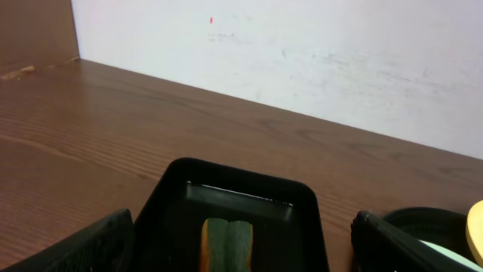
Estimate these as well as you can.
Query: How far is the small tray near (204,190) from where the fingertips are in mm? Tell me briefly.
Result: 243 millimetres away.
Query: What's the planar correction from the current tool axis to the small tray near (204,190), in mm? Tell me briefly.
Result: Go 52 millimetres left and 138 millimetres down.
